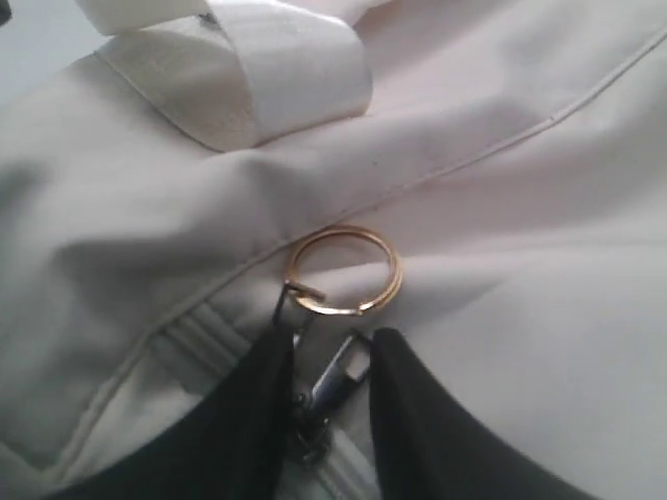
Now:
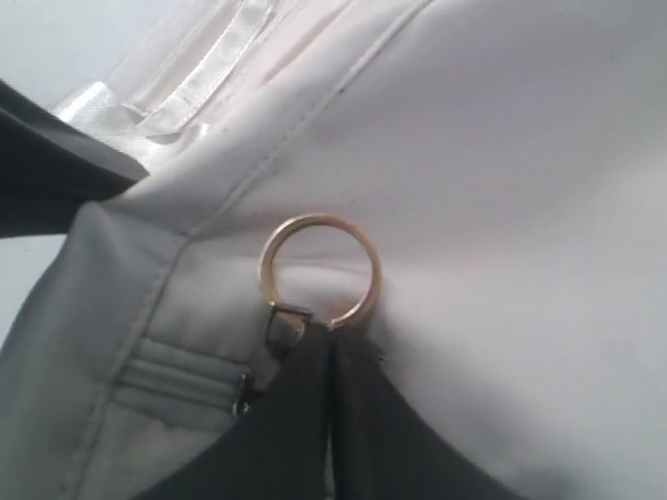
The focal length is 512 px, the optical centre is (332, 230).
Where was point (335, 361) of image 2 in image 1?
on the gripper
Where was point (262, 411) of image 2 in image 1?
on the gripper
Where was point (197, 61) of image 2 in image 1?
out of view
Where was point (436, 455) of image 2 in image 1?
on the gripper
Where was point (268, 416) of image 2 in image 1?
on the gripper
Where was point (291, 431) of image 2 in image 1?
on the gripper
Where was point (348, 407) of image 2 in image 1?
on the gripper
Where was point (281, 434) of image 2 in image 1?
on the gripper
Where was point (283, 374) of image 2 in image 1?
on the gripper
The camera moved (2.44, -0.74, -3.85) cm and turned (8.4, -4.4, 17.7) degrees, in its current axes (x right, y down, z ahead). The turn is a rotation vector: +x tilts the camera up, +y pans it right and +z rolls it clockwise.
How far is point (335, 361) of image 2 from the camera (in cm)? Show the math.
In image 1: it moves with the camera, so can't triangulate
Depth by eye ≈ 9.8 cm
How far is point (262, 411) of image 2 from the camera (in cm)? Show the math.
In image 1: it moves with the camera, so can't triangulate
Depth by eye ≈ 8.0 cm
